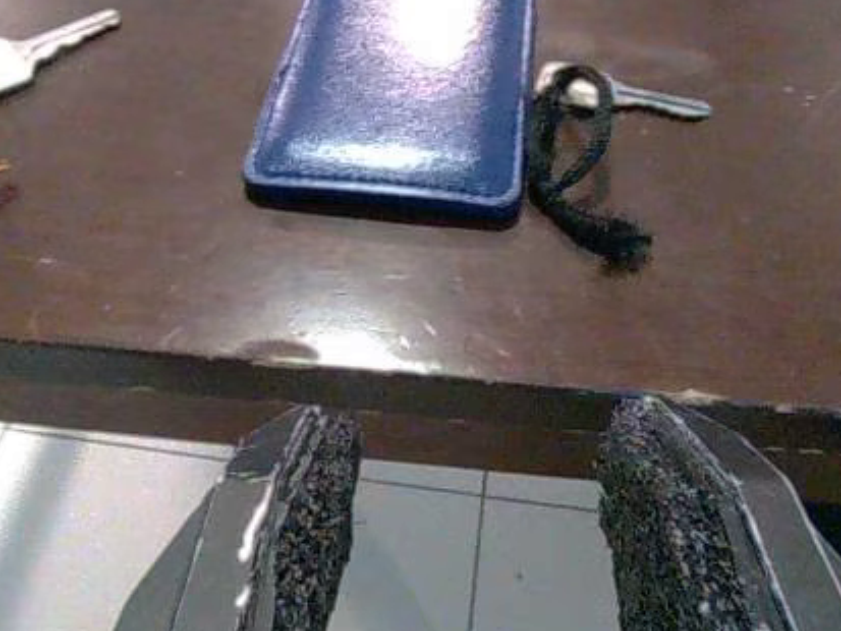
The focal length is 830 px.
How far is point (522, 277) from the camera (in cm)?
19.7
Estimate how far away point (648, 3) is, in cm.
26.1
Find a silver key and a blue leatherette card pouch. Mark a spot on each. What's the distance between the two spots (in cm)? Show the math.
Silver key: pixel (9, 64), depth ~ 23.7 cm
Blue leatherette card pouch: pixel (394, 108), depth ~ 21.8 cm
Offset across the image ~ 11.3 cm
Depth offset = 23.7 - 21.8 = 1.9 cm
Total distance = sqrt(offset across the image**2 + depth offset**2) = sqrt(11.3**2 + 1.9**2) = 11.5 cm
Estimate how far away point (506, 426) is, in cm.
19.3
